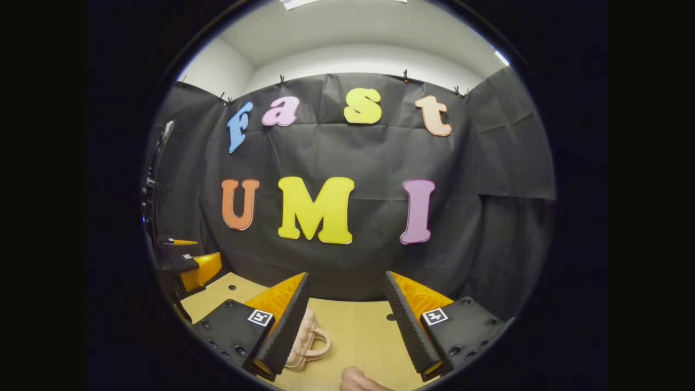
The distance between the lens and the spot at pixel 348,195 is 77.1cm.
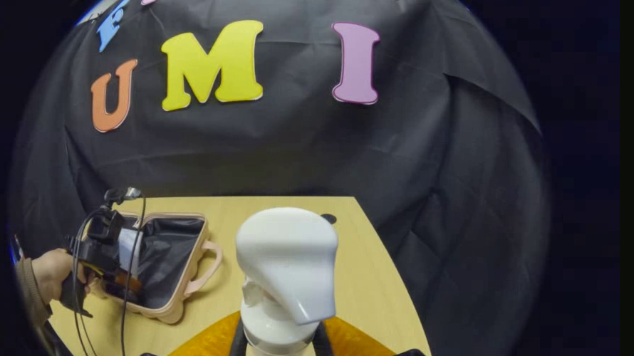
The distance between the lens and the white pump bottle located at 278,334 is 8.4cm.
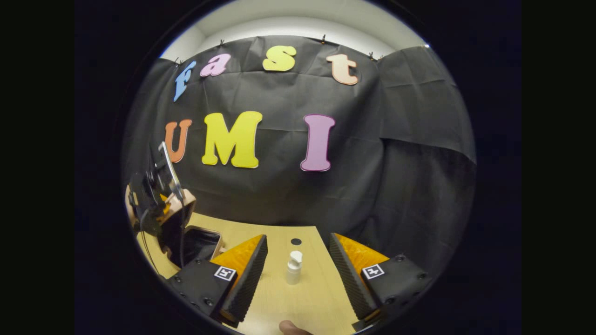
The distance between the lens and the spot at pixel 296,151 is 76.4cm.
